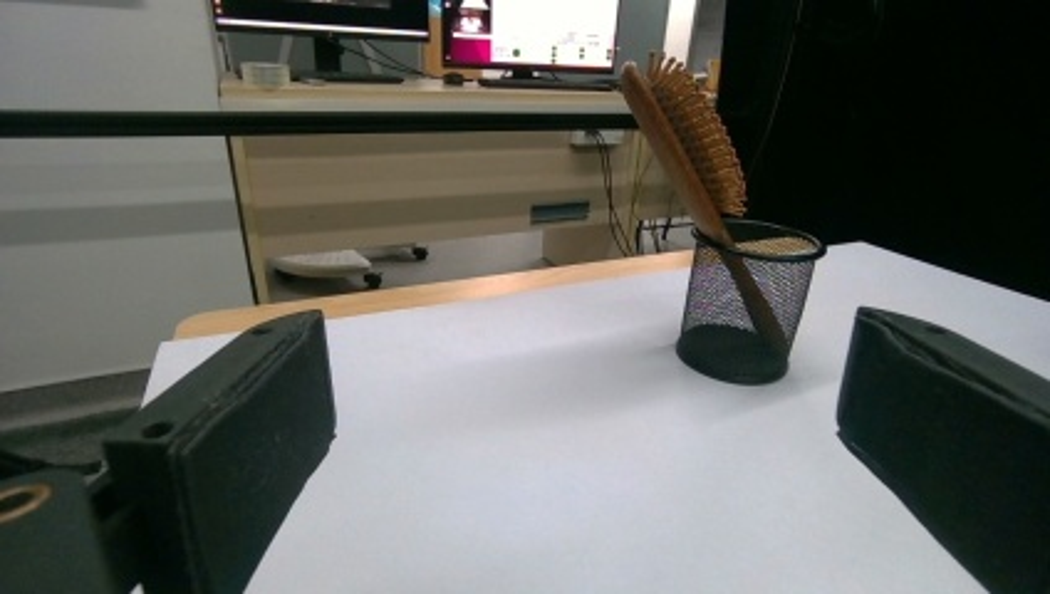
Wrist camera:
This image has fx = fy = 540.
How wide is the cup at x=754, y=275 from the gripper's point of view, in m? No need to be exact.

About 0.08 meters

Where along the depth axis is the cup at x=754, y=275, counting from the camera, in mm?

About 351 millimeters

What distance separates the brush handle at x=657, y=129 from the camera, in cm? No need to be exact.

About 33 centimeters

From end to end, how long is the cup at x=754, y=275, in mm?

About 126 millimeters

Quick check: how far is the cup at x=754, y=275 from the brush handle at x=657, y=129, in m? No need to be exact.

About 0.11 meters

